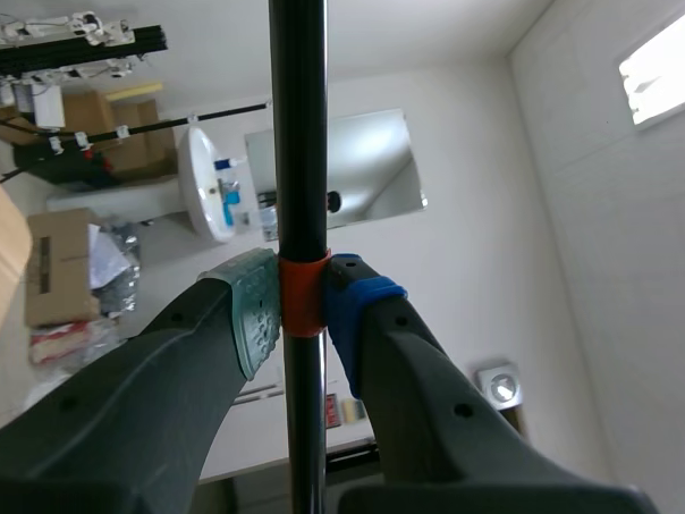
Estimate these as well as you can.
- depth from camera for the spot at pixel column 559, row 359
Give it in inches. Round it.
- Around 101 in.
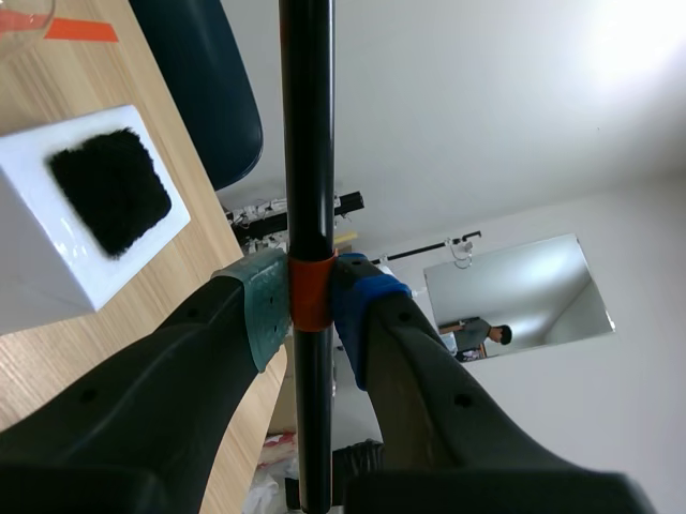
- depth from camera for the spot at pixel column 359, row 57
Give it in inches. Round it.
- Around 57 in.
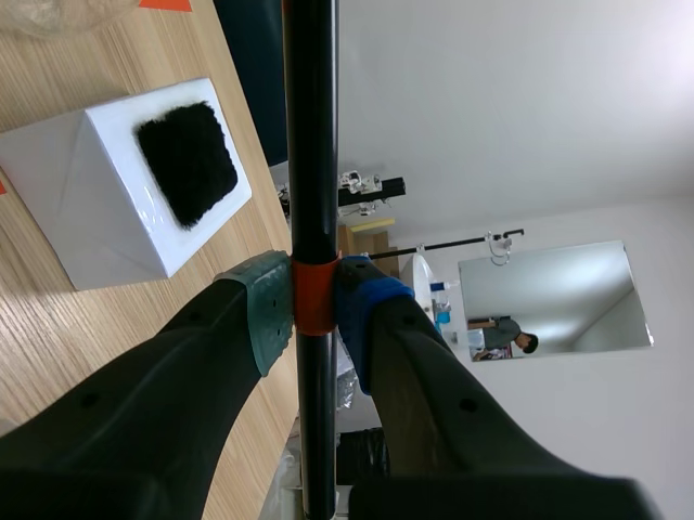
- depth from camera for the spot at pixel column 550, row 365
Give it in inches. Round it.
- Around 92 in.
